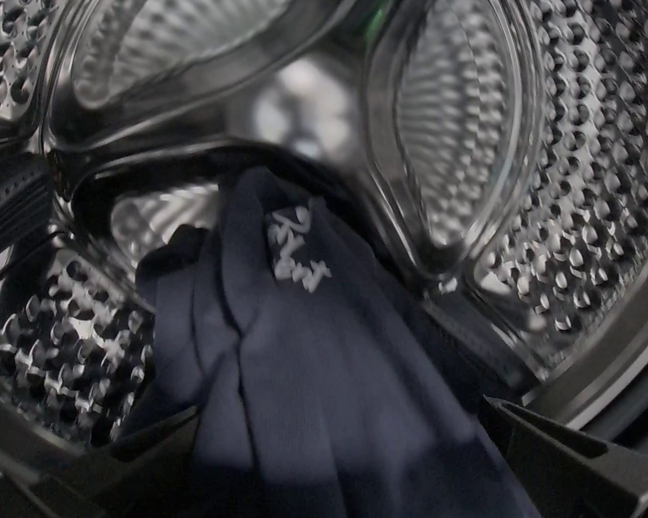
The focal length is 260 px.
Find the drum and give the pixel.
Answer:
(491,92)

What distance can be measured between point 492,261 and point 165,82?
35.4 cm

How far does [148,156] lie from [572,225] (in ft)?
1.258

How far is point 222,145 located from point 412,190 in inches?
6.58

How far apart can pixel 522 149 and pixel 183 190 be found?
1.136 ft

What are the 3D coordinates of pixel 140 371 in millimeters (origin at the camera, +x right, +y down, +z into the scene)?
(-164, 96, 190)

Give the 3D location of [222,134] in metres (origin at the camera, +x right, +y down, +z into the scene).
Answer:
(-0.077, -0.093, 0.178)

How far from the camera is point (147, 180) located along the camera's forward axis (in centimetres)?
19.7

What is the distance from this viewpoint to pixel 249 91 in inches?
6.45

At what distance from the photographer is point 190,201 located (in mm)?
215

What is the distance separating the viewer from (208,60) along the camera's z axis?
15.1cm

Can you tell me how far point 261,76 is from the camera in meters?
0.159

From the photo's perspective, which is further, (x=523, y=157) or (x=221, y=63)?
(x=523, y=157)

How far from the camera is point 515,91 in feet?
0.678

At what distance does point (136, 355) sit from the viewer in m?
0.200

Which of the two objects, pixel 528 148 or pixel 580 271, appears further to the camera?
pixel 528 148

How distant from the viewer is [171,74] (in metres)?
0.153
